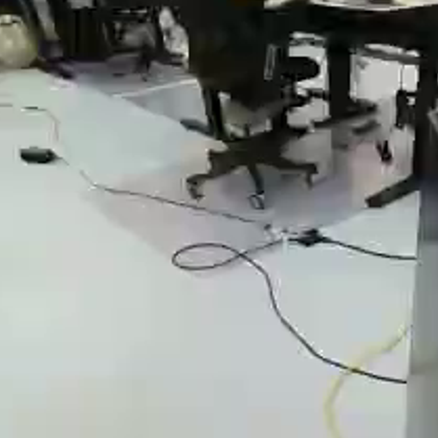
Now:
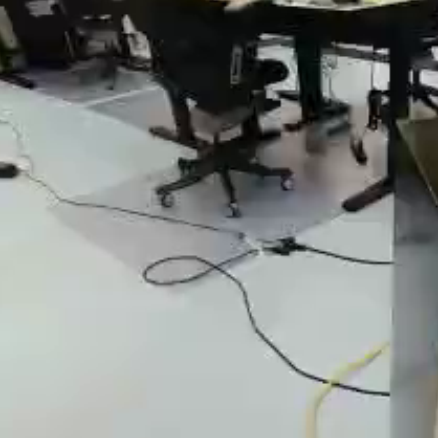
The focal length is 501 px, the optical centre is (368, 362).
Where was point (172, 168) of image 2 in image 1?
[203, 160]
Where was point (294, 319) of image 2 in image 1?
[315, 307]
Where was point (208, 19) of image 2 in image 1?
[244, 16]
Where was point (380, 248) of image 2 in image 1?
[403, 244]
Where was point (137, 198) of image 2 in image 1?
[168, 186]
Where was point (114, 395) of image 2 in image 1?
[141, 370]
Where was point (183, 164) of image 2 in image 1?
[213, 156]
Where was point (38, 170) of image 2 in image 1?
[74, 157]
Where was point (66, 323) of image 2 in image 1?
[97, 302]
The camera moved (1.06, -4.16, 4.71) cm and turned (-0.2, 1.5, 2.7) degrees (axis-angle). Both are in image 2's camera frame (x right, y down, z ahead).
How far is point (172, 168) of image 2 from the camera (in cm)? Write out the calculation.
In image 1: (203, 160)
Lens distortion: small
Corrected for the turn = (203, 160) rotated by (0.2, -1.5, -2.7) degrees = (179, 164)
Shift in x = 179 - 172 = 7 px, too small to triangulate
Depth by eye: about 275.7 cm
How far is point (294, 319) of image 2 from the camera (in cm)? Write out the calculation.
In image 1: (315, 307)
Lens distortion: small
Corrected for the turn = (315, 307) rotated by (0.2, -1.5, -2.7) degrees = (299, 308)
Shift in y = 308 - 319 = -11 px
Pixels from centre = 308 - 362 = -54 px
Depth = (focal length * move down - pixels from centre * move ahead) / shift = (501 * (-4.16) - (-54) * 4.71) / (-11) = (-2084.16 - (-254.34)) / (-11) = -1829.82 / (-11) = 166.3 cm
